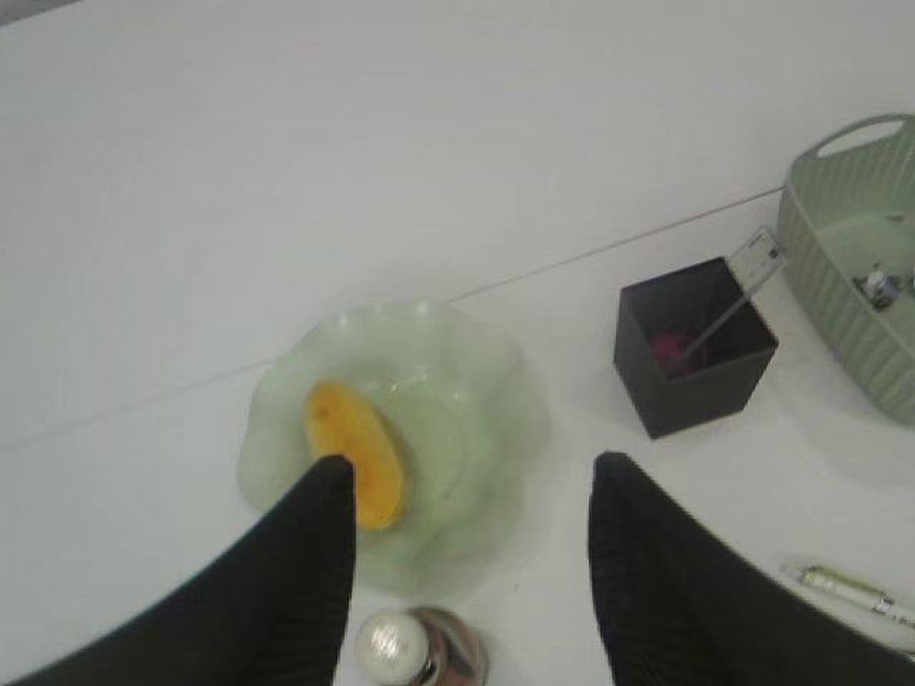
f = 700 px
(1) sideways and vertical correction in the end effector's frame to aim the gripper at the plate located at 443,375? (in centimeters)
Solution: Left by 2 centimeters, down by 17 centimeters.
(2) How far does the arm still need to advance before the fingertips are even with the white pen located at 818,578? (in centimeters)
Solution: 26 centimeters.
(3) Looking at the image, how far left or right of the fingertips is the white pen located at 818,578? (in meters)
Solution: Right by 0.22 meters.
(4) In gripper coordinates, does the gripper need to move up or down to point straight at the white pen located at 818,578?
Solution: Down.
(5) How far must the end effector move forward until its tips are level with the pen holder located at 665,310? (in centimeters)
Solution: 34 centimeters.
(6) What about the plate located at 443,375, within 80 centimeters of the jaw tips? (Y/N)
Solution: Y.
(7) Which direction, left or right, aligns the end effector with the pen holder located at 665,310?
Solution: Right.
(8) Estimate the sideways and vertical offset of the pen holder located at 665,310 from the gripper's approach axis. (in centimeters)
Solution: Right by 13 centimeters, down by 9 centimeters.
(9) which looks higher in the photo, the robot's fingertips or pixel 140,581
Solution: The robot's fingertips.
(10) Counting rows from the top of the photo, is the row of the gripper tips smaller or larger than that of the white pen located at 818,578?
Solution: Smaller.
